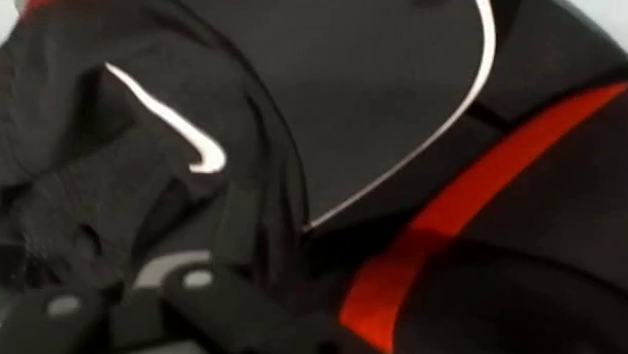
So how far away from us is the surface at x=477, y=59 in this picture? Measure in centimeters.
Depth: 24.5 cm.
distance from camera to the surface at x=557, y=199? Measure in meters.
Roughly 0.236 m.
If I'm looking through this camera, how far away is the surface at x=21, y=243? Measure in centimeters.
Roughly 34.8 cm from the viewpoint.
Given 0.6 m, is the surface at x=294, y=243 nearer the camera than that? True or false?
true
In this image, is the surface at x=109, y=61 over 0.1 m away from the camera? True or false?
true
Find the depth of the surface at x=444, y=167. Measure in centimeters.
Roughly 27.8 cm from the viewpoint.
